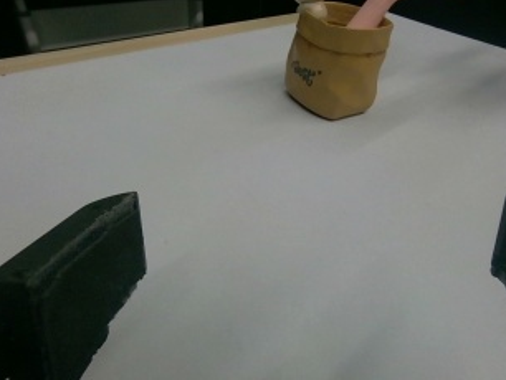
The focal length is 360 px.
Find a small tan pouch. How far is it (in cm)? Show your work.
Location: (338, 60)
Edge pixels: (290, 49), (377, 71)
Size in pixels = √((377 - 290)² + (71 - 49)²) = 90 px
Real size ≈ 7.5 cm
Depth = focal length × real size / size in pixels = 360 × 7.5 / 90 = 30.0 cm
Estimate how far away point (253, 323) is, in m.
0.159
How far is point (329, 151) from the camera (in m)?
0.274
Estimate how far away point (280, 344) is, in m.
0.153
